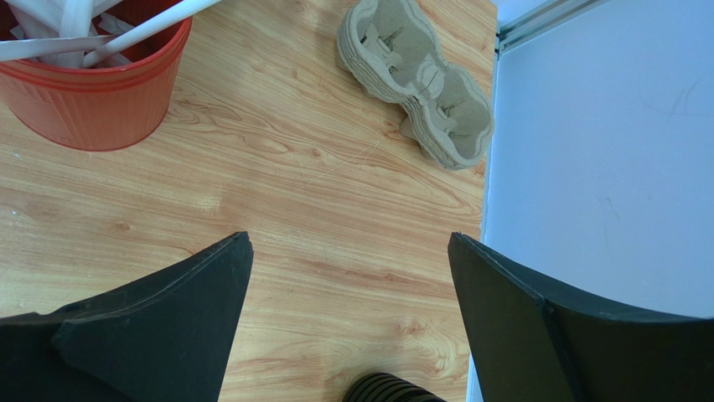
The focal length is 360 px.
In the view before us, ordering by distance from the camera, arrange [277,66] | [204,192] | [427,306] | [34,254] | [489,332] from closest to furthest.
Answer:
[489,332] → [34,254] → [204,192] → [277,66] → [427,306]

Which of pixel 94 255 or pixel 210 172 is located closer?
pixel 94 255

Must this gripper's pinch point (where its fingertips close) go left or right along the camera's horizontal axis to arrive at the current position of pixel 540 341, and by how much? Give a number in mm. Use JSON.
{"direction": "right", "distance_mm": 42}

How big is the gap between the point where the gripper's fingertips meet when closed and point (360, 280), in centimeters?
24.8

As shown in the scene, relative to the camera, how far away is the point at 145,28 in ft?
0.583

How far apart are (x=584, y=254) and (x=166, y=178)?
0.470 meters

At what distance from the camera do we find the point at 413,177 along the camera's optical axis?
1.448ft

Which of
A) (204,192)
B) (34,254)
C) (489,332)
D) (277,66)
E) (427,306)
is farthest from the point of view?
(427,306)

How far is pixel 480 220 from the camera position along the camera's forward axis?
1.641 ft

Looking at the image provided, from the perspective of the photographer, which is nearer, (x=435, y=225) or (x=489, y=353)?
(x=489, y=353)

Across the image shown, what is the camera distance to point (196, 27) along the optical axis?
32.2cm

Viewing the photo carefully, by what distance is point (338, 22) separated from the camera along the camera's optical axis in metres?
0.405

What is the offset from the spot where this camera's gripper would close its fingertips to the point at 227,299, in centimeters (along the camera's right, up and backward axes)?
(-4.1, -1.6, 2.8)

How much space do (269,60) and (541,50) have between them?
441mm

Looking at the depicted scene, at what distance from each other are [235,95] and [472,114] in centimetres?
27.5

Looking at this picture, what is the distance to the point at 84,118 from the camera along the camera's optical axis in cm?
19.8

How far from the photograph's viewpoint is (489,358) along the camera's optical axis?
4.22 inches

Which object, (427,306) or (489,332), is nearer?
(489,332)

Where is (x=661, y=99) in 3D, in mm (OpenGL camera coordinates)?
(357, 115, -414)

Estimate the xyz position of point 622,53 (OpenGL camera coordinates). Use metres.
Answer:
(0.348, 0.188, -0.462)

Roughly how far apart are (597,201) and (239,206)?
421mm

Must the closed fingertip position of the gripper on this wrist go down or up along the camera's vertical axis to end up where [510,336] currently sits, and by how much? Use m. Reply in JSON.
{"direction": "down", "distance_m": 0.018}

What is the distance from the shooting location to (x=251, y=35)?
1.144ft

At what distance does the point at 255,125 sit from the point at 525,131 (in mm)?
415

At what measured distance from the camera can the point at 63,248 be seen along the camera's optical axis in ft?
0.843

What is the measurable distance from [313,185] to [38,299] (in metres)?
0.230

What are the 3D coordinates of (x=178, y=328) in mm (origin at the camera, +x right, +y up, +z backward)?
(-43, -32, -88)
